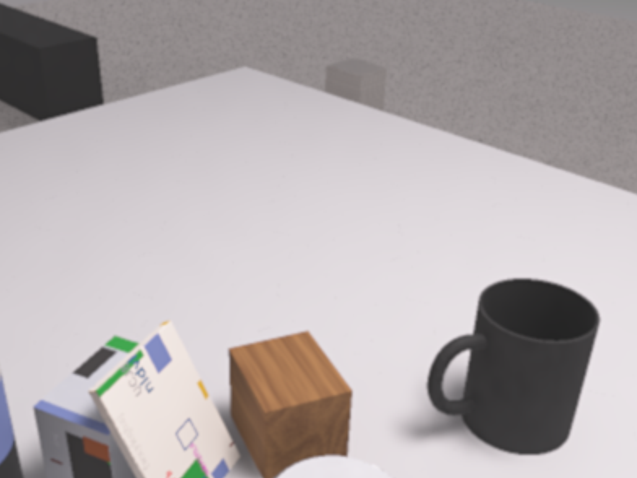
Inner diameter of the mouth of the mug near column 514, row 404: 2.7 in
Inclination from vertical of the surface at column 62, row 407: 89°
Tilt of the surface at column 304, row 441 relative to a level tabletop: 90°
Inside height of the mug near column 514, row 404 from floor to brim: 3.4 in
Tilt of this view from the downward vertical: 61°
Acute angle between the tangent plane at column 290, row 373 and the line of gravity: 90°
